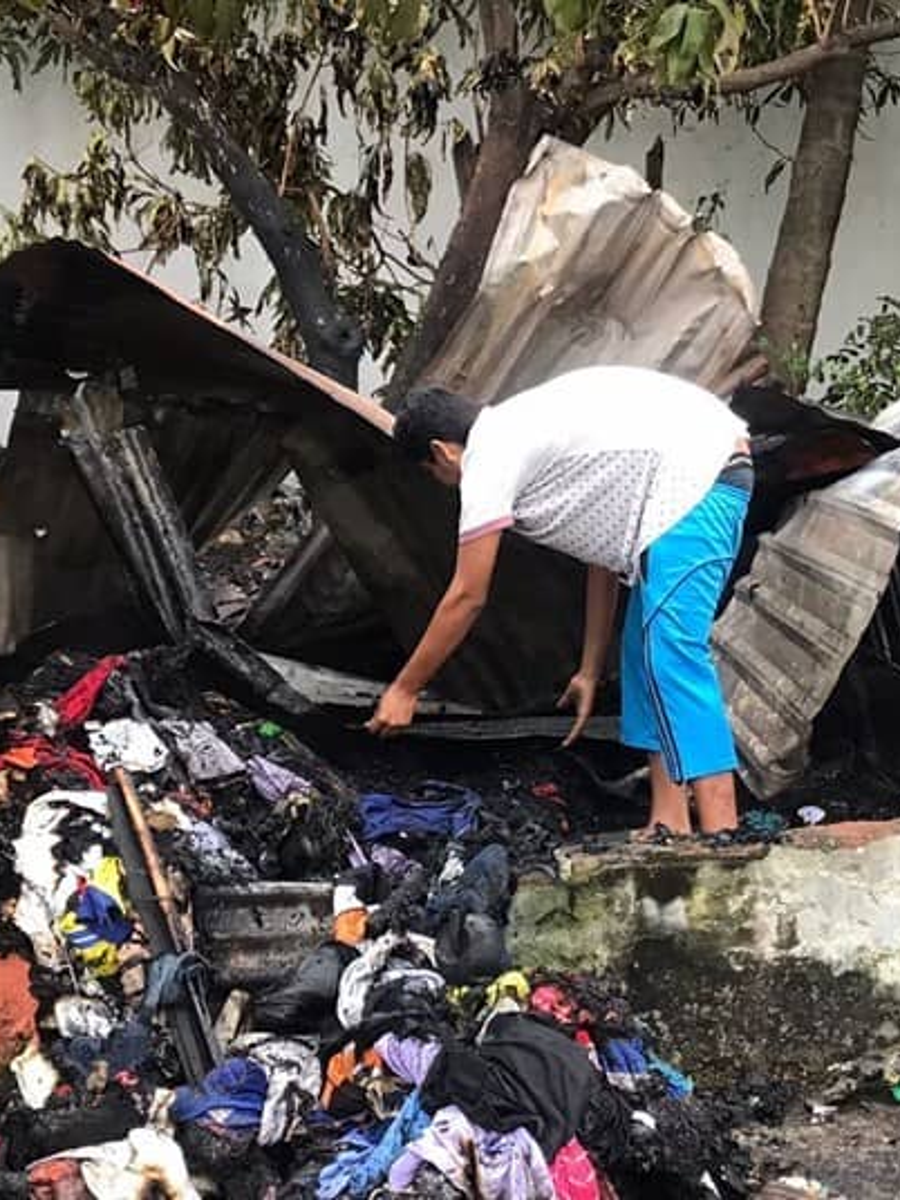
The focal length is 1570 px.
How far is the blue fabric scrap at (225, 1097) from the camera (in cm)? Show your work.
Edge pixels: (174, 1093), (267, 1093)
Actual size ≈ 16.7 cm
Size in the image = 267 - 174 = 93 px
Distance = focal length · actual size / size in the image = 1570 · 16.7 / 93 = 281.9 cm
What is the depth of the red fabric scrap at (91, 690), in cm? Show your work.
Edge pixels: (122, 656), (57, 726)
Actual size ≈ 23.3 cm
Size in the image = √((122 - 57)² + (726 - 656)²) = 96 px
Distance = focal length · actual size / size in the image = 1570 · 23.3 / 96 = 381.1 cm
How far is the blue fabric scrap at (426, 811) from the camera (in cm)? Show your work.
Edge pixels: (357, 813), (480, 810)
Actual size ≈ 30.7 cm
Size in the image = √((480 - 357)² + (813 - 810)²) = 123 px
Distance = focal length · actual size / size in the image = 1570 · 30.7 / 123 = 391.9 cm
